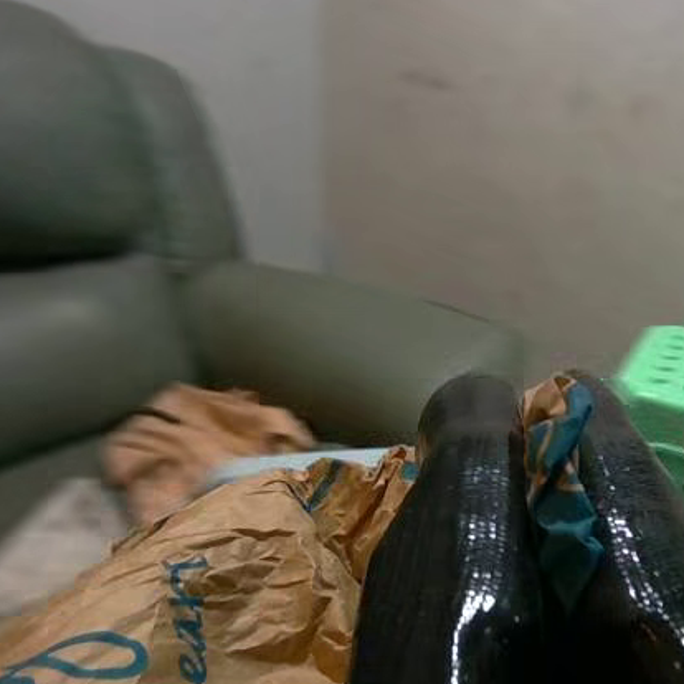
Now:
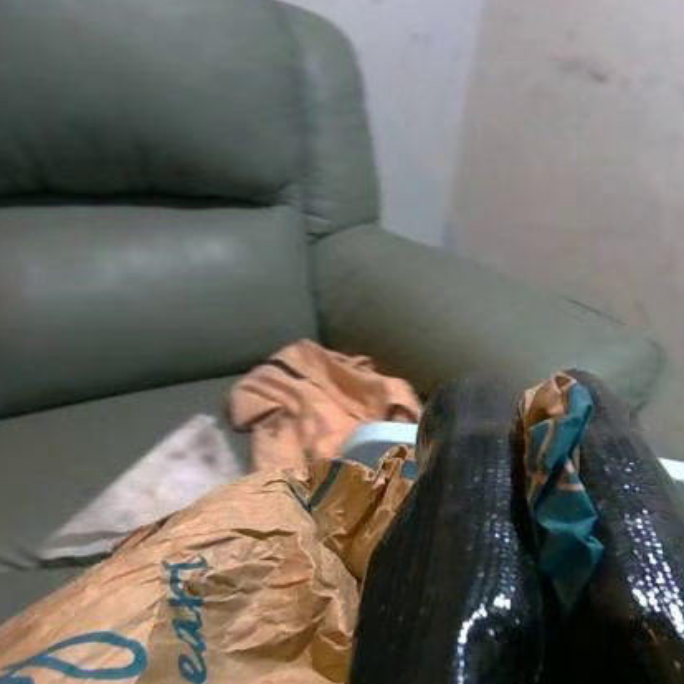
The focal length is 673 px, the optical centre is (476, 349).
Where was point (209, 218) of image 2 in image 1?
[58, 278]
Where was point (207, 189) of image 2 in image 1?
[51, 248]
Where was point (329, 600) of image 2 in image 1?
moved
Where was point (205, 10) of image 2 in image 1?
[15, 67]
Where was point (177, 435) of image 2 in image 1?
[53, 504]
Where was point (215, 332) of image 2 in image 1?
[84, 392]
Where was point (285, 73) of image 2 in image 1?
[115, 120]
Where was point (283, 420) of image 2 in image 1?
[166, 469]
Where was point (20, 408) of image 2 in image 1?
out of view
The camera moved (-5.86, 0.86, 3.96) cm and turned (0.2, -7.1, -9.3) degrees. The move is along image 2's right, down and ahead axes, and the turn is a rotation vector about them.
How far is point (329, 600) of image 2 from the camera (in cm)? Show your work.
Same point in image 1: it moved, so can't triangulate
Depth ≈ 10.4 cm
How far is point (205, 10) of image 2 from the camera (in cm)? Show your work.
Same point in image 1: (15, 67)
Lens distortion: small
With the camera's turn undone = (15, 67) rotated by (-0.2, 7.1, 9.3) degrees = (175, 29)
Disparity in x = 175 − 205 = -30 px
Pixels from centre = 175 − 476 = -301 px
Depth = (focal length × move right − pixels from centre × move ahead) / disparity = (673 × (-5.86) − (-301) × 3.96) / (-30) = (-3943.78 − (-1191.96)) / (-30) = -2751.82 / (-30) = 91.7 cm
